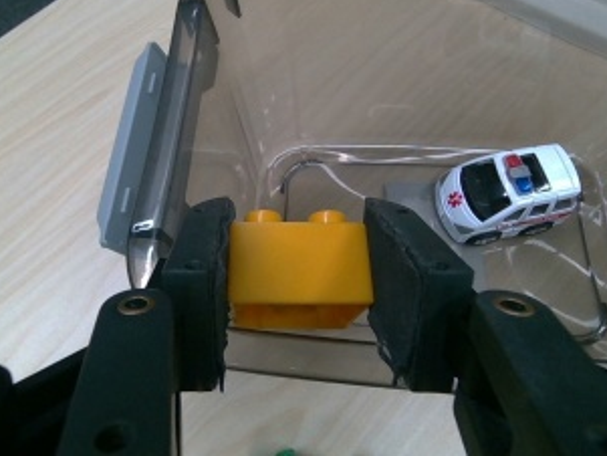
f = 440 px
[request] distance camera the orange toy brick seen at <297, 273>
Tell me briefly.
[reply] 9.6 centimetres, roughly.
[request] the white toy ambulance seen at <507, 192> how wide
Answer in a sentence.
[reply] That'd be about 4.6 centimetres.
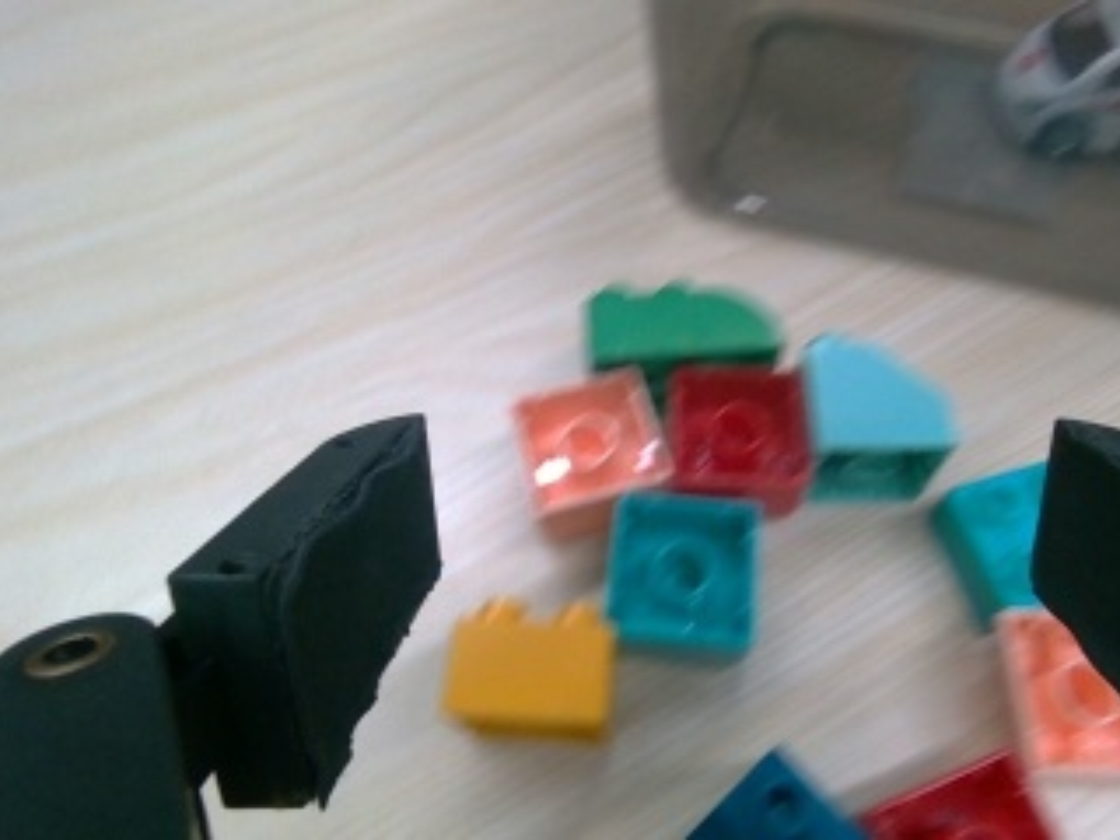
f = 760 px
[request] distance camera the green brick seen at <680, 330>
Tell me briefly.
[reply] 18.6 centimetres, roughly.
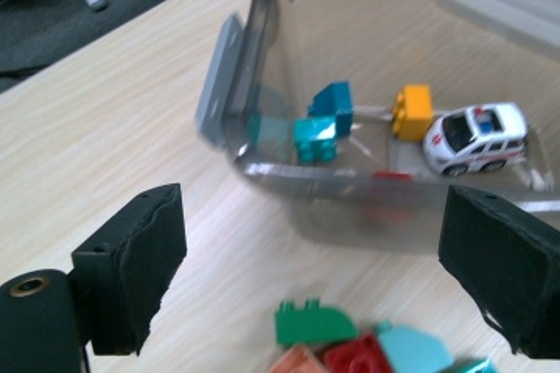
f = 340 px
[request] distance camera the green block seen at <313, 324>
Tell me briefly.
[reply] 19.8 centimetres, roughly.
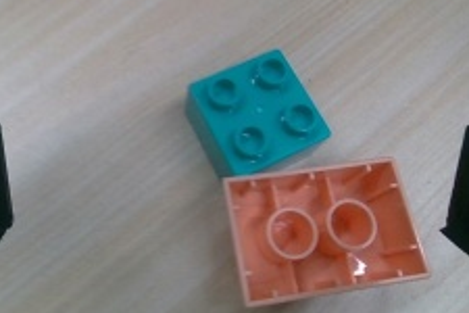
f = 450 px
[request] distance camera the orange brick seen at <324, 228>
Tell me briefly.
[reply] 11.8 centimetres, roughly.
